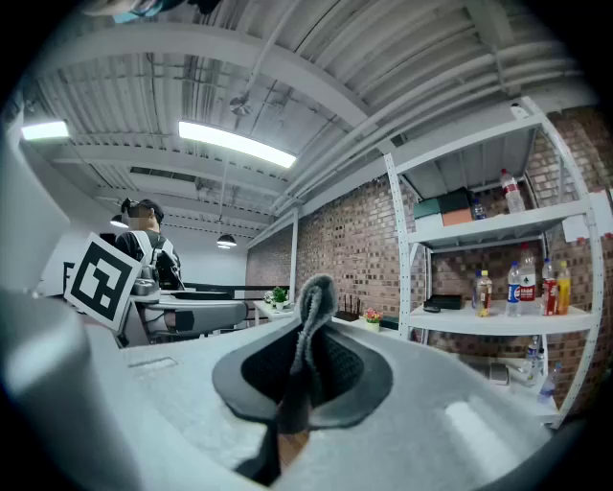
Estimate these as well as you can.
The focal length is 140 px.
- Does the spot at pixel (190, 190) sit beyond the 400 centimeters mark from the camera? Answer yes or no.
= no
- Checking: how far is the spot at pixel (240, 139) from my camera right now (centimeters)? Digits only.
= 113.0
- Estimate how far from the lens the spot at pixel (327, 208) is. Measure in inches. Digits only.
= 90.5
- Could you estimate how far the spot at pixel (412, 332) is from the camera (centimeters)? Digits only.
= 100.2
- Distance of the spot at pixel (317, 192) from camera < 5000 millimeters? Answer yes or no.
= yes
